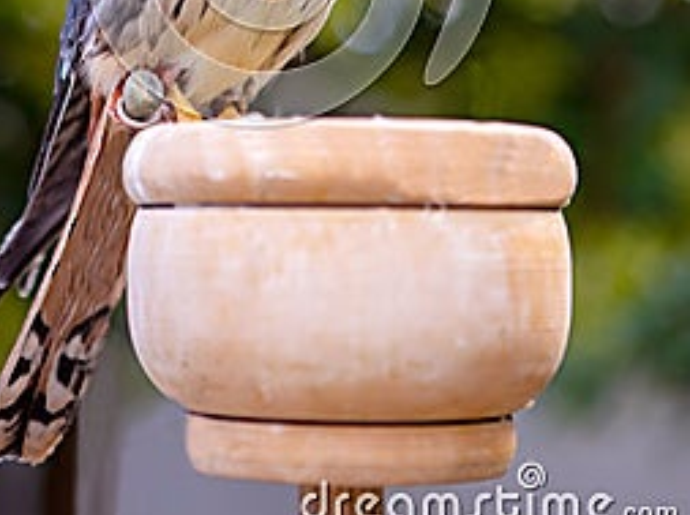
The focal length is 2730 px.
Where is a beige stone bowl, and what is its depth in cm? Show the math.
Pixel: (350, 292)
Opposite edges: (132, 282), (568, 298)
Size in the image = sqrt((568 - 132)^2 + (298 - 282)^2) = 436 px
Physical size ≈ 10.7 cm
Distance = focal length * physical size / size in the image = 2730 * 10.7 / 436 = 67.0 cm
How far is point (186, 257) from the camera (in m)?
0.674
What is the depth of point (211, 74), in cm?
80.1
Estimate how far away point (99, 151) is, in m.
0.791
